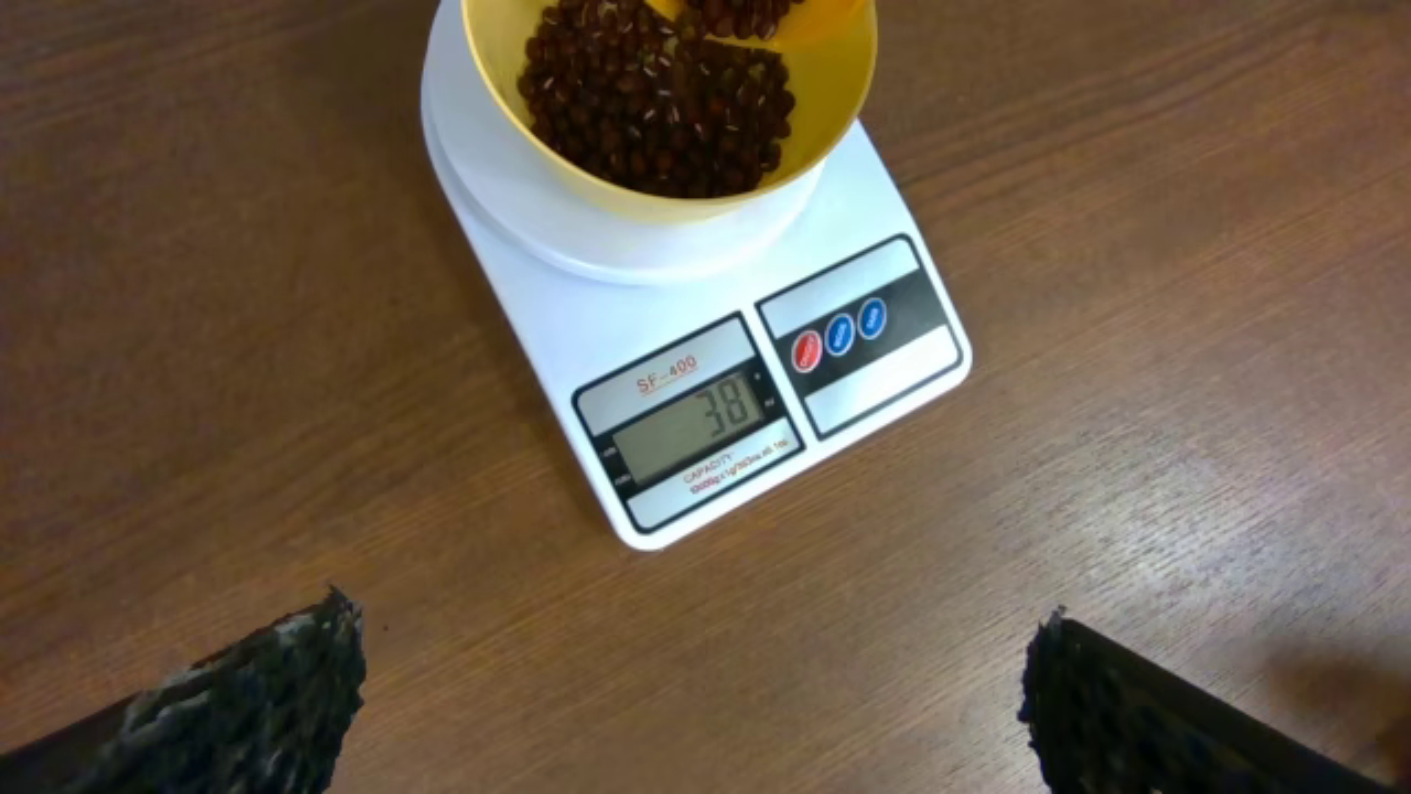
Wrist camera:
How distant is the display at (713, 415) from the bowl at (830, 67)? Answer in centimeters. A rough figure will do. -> Approximately 12 centimeters.
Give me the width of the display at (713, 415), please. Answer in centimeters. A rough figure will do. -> Roughly 2 centimeters.
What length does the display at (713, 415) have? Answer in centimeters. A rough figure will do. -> Probably 5 centimeters.
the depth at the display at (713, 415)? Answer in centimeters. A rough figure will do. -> Its depth is about 26 centimeters.
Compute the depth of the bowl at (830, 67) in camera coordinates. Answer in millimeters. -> Around 231 millimeters.
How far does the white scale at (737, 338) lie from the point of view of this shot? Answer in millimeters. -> The depth is 258 millimeters.
